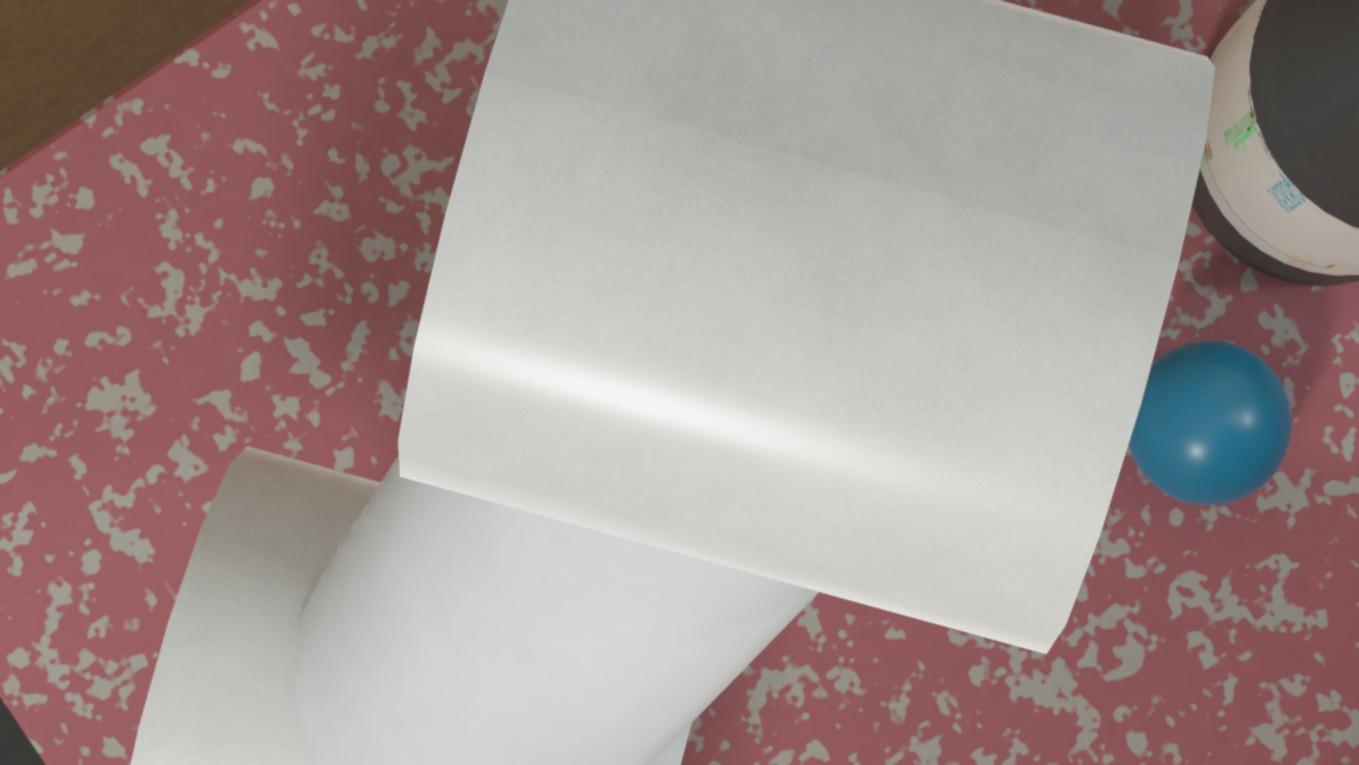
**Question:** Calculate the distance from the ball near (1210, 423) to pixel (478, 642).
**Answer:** 31.8cm.

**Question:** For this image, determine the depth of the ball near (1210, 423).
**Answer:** 104.9cm.

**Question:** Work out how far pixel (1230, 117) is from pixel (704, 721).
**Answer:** 22.3cm.

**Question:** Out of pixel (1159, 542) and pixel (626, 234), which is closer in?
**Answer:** Pixel (626, 234).

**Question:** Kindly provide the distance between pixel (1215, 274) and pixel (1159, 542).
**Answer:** 7.2cm.

